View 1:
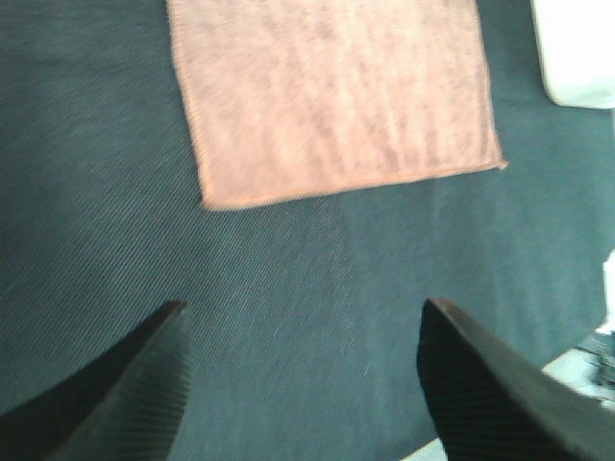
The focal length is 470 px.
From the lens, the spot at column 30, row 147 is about 21.5 cm away.
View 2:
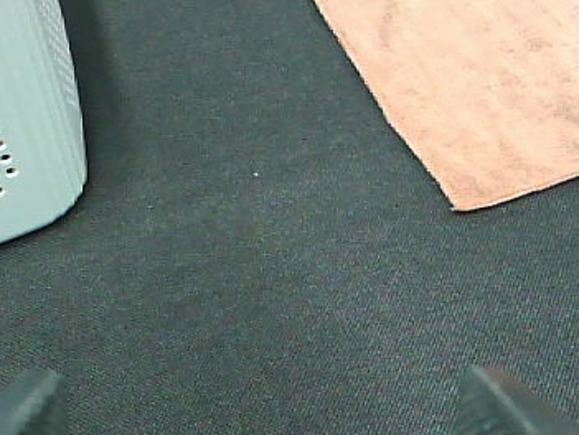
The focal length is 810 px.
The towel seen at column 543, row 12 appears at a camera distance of 57.9 cm.
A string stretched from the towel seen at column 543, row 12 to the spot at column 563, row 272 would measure 22.7 cm.
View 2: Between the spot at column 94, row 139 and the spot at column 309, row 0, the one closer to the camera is the spot at column 94, row 139.
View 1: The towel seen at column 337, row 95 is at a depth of 34.6 cm.
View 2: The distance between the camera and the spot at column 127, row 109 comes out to 53.0 cm.
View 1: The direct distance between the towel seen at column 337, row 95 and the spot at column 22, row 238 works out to 22.2 cm.
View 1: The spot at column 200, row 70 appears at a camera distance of 27.5 cm.
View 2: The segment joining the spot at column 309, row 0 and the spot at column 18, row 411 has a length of 53.2 cm.
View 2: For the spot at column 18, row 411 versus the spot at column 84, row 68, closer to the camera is the spot at column 18, row 411.
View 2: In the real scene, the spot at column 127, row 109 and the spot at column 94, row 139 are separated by 3.2 cm, point to point.
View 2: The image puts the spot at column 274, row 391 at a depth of 39.6 cm.
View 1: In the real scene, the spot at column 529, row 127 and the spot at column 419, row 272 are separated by 26.3 cm, point to point.
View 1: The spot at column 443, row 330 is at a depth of 10.3 cm.
